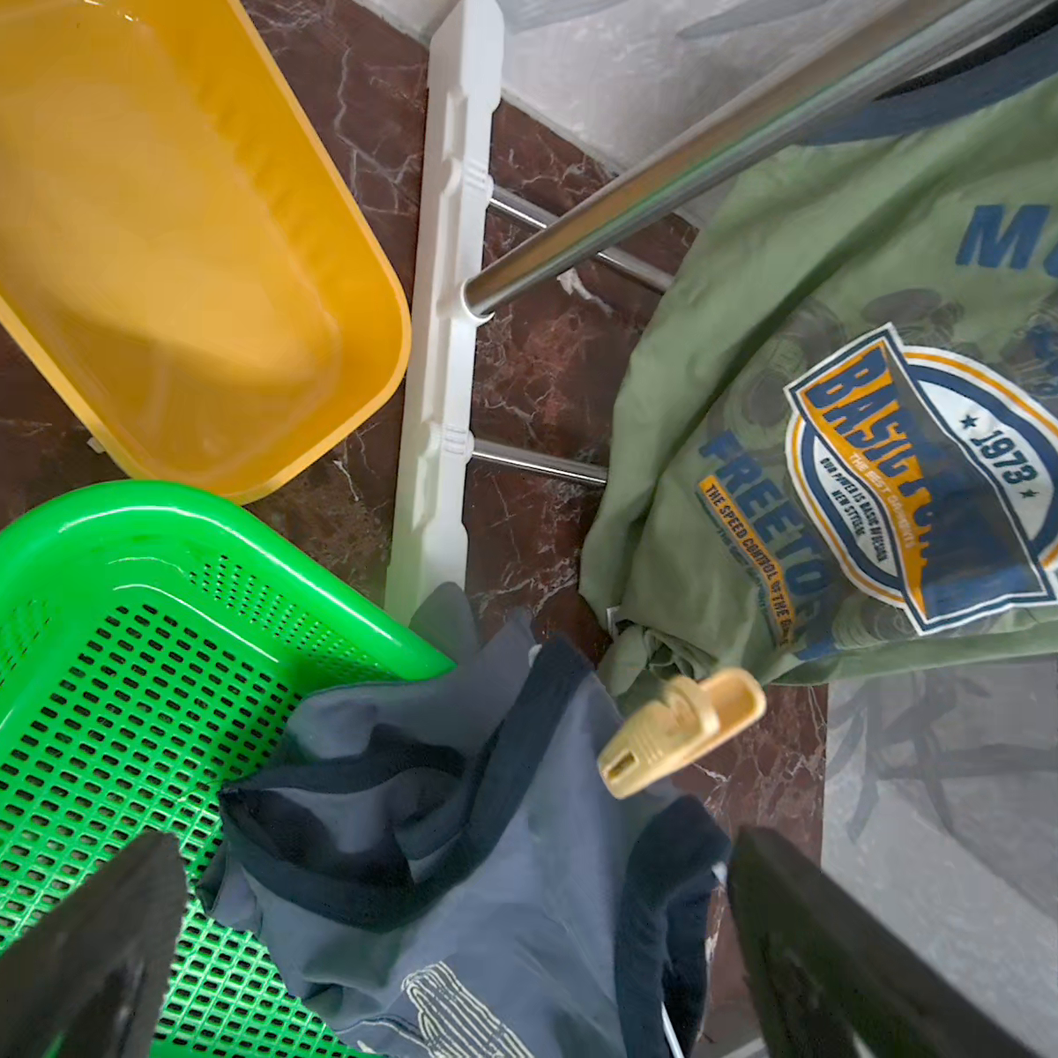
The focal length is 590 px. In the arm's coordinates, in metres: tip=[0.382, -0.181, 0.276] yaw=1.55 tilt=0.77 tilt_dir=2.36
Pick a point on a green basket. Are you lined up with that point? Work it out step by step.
Green basket: pixel (101, 677)
Spot straight below the gripper: (181, 657)
Offset right in the picture ≈ -0.035 m
Offset up in the picture ≈ -0.007 m
Picture right, in the arm's axes = (cos(yaw), sin(yaw)) = (cos(1.55), sin(1.55)) = (0.021, 1.000)
Picture up, in the arm's axes = (-sin(yaw), cos(yaw)) = (-1.000, 0.021)
Move = offset right * picture right + offset up * picture up = -0.035 * (0.021, 1.000) + (-0.007) * (-1.000, 0.021) = (0.006, -0.035) m
Target = tip + move = (0.382, -0.181) + (0.006, -0.035) = (0.388, -0.216) m
Length of the move = sqrt(0.006^2 + (-0.035)^2) = 0.036 m
Lined up (within 0.02 m)? 0.036 >= 0.02, so no
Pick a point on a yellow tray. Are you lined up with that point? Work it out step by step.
Yellow tray: pixel (96, 145)
Spot straight below the gripper: (181, 657)
Offset right in the picture ≈ -0.044 m
Offset up in the picture ≈ 0.240 m
Picture right, in the arm's axes = (cos(yaw), sin(yaw)) = (cos(1.55), sin(1.55)) = (0.021, 1.000)
Picture up, in the arm's axes = (-sin(yaw), cos(yaw)) = (-1.000, 0.021)
Move = offset right * picture right + offset up * picture up = -0.044 * (0.021, 1.000) + 0.240 * (-1.000, 0.021) = (-0.241, -0.039) m
Target = tip + move = (0.382, -0.181) + (-0.241, -0.039) = (0.141, -0.220) m
Length of the move = sqrt((-0.241)^2 + (-0.039)^2) = 0.244 m
Lined up (within 0.02 m)? 0.244 >= 0.02, so no
